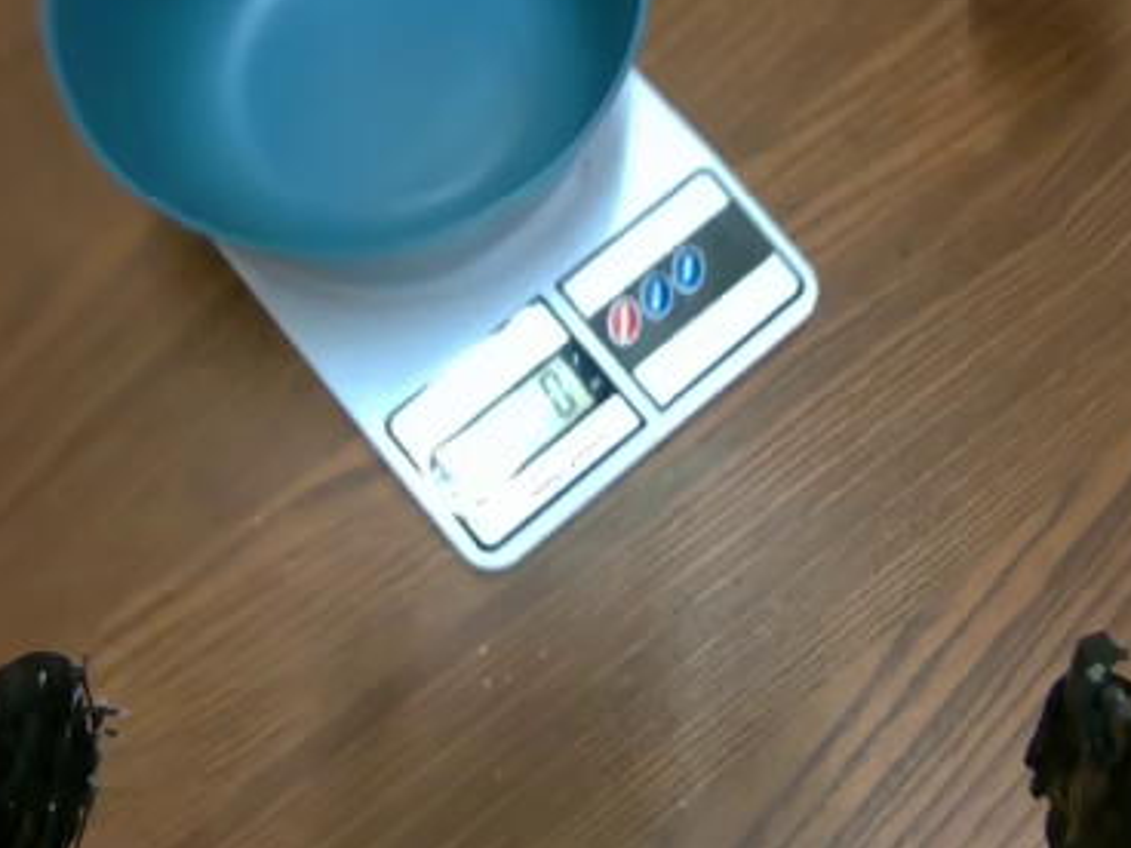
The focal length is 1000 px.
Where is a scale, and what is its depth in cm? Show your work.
Location: (517, 357)
Edge pixels: (353, 417), (701, 139)
Apparent size = √((701 − 353)² + (417 − 139)²) = 445 px
Real size ≈ 15.4 cm
Depth = focal length × real size / apparent size = 1000 × 15.4 / 445 = 34.6 cm
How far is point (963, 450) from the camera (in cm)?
34.8
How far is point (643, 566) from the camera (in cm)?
33.9
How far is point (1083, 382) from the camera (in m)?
0.353
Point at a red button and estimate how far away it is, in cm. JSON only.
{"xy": [625, 314], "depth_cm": 33.9}
